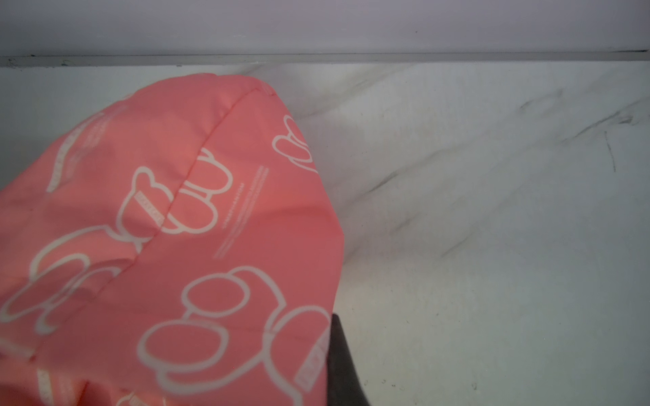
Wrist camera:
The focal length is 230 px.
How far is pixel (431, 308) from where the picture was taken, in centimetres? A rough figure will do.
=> Approx. 17 cm
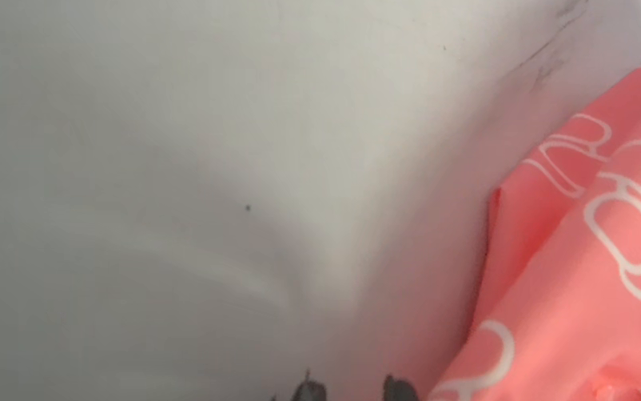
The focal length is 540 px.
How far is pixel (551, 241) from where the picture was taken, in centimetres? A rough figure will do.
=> Approx. 12 cm
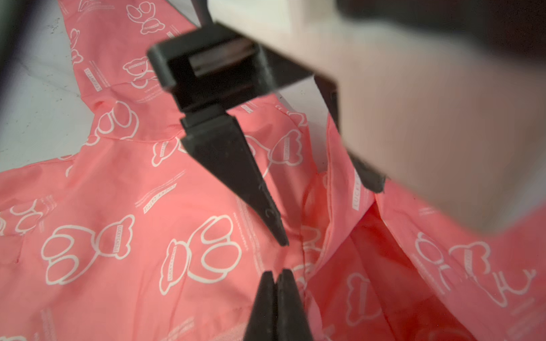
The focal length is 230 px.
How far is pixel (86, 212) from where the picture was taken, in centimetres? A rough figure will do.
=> Approx. 20 cm
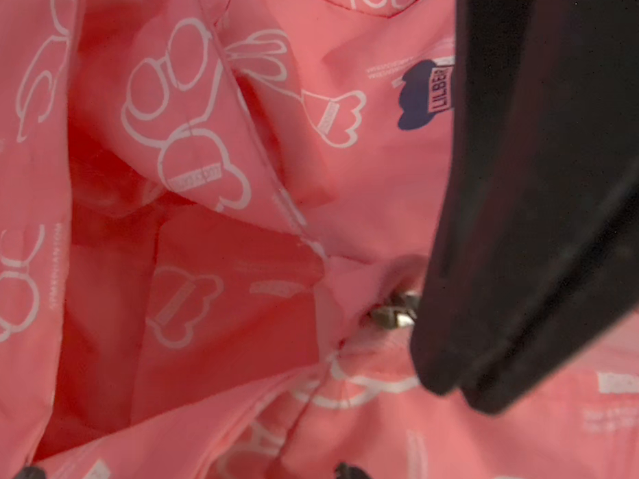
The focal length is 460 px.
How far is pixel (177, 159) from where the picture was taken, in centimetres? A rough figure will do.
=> Approx. 16 cm
